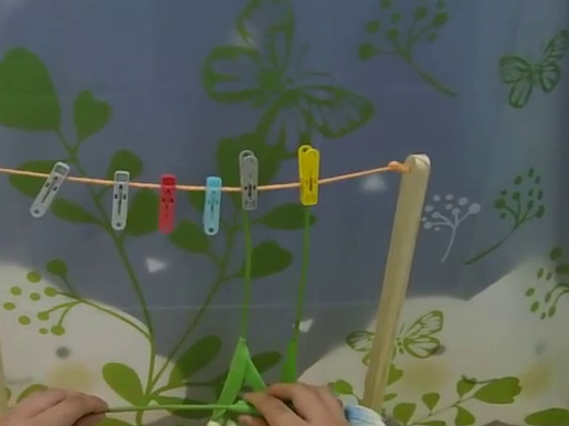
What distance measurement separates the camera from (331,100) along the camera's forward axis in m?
0.567

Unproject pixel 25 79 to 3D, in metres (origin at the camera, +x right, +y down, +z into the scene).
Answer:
(-0.243, -0.142, 0.511)

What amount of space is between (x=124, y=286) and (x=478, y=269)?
1.310 feet

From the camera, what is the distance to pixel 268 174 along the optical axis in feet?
1.918

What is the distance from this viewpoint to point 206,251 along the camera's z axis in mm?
612

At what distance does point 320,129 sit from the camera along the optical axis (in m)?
0.577

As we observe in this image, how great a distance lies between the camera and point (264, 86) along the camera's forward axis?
1.808ft

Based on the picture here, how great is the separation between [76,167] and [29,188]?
5.9 centimetres

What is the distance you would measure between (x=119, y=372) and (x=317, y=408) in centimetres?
31.2

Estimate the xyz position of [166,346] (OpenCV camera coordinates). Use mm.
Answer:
(-144, 183, 664)

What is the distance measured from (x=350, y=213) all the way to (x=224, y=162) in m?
0.162

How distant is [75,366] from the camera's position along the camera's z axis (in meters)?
0.671

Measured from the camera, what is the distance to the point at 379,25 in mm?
546

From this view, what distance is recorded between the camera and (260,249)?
0.624m

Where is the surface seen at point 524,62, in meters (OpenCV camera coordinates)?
(0.213, -0.149, 0.586)

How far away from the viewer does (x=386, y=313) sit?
1.859ft

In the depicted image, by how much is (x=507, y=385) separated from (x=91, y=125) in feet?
2.058

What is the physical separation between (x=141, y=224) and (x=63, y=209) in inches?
3.34
